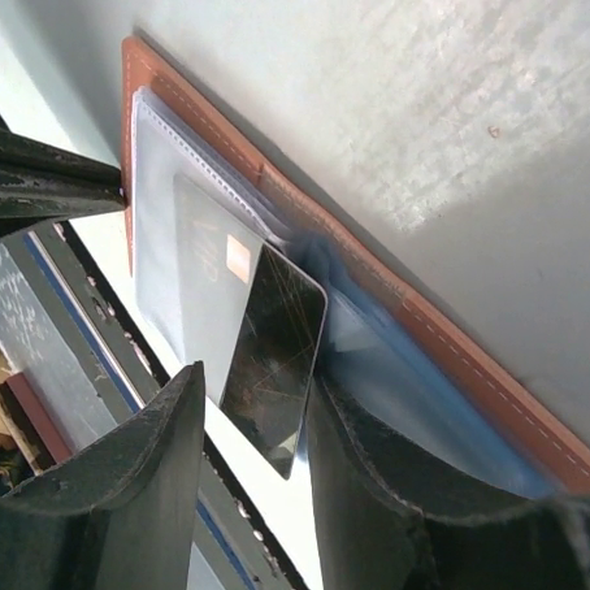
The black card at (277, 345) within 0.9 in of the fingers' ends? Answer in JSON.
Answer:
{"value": true}
